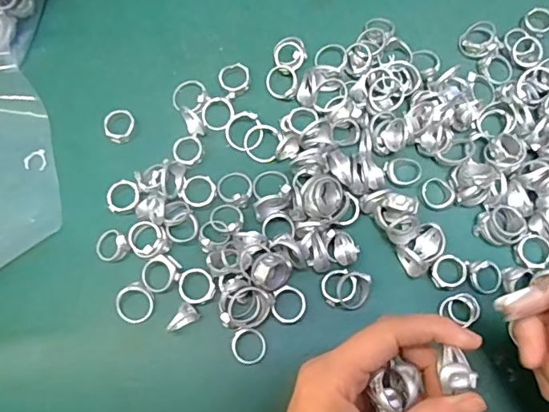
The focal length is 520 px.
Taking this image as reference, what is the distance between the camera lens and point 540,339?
0.24 m

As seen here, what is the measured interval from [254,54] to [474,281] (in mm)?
215

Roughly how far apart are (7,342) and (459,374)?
0.866 ft

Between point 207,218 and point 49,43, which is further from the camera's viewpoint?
point 49,43

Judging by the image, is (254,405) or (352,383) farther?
(254,405)

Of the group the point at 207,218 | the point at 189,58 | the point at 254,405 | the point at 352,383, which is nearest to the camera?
the point at 352,383

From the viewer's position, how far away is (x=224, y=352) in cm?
32.0

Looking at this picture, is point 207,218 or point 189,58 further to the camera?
point 189,58

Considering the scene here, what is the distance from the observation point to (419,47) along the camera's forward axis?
377mm

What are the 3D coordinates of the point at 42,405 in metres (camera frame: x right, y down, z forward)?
(-0.140, 0.120, 0.312)

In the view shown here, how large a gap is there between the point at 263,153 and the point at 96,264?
0.13 metres

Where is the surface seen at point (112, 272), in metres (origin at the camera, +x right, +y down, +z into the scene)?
(-0.104, 0.043, 0.334)

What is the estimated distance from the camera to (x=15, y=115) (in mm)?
367

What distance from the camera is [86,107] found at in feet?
1.21

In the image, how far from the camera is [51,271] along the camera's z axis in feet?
1.10

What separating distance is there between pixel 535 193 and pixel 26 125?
1.135 feet

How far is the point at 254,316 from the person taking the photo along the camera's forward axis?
0.32 metres

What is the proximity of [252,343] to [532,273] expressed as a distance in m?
0.18

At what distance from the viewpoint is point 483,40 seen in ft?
1.21

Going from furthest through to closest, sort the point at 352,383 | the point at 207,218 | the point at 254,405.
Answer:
the point at 207,218 > the point at 254,405 > the point at 352,383

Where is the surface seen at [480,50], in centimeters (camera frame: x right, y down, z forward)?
(14.4, -10.8, 36.3)

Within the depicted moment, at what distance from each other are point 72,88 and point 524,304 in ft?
1.05

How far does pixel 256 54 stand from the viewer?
14.80 inches
